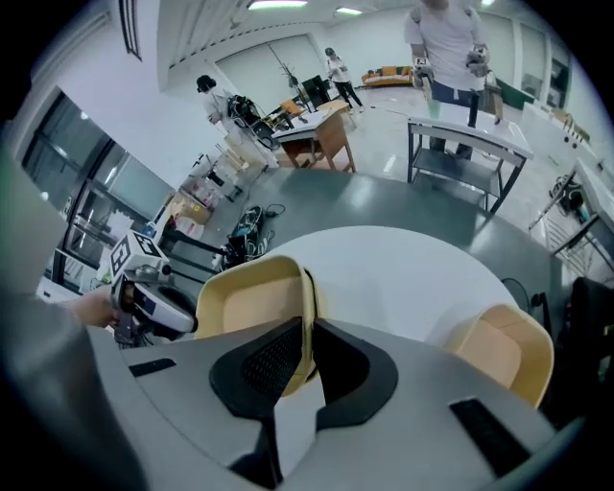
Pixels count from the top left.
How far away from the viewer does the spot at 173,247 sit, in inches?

97.4 in from the camera.

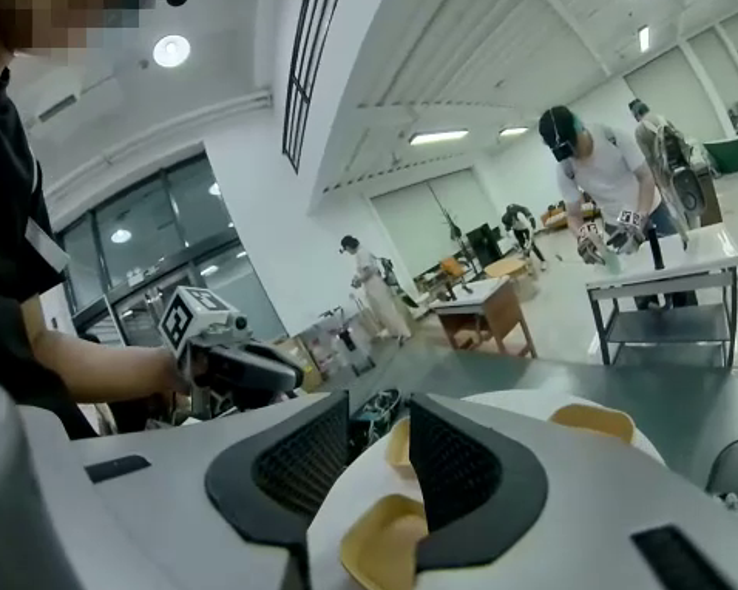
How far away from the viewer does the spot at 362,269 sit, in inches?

113.0 in from the camera.

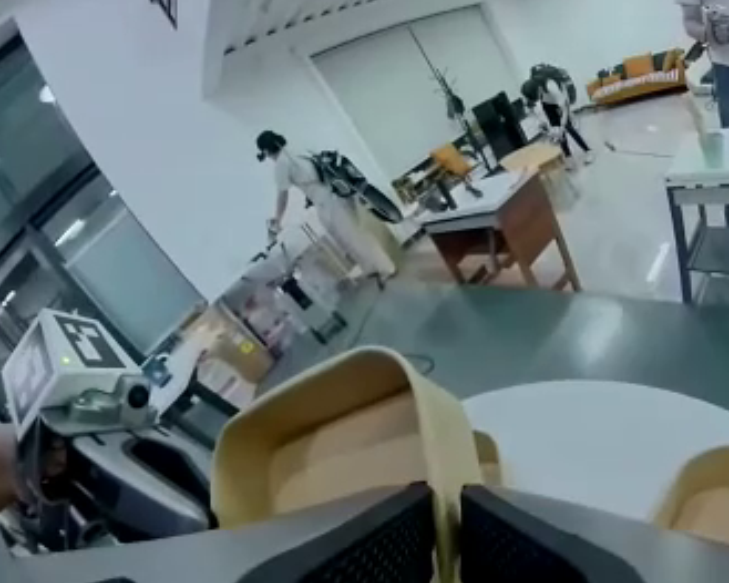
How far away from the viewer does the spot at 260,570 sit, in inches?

2.6 in from the camera.

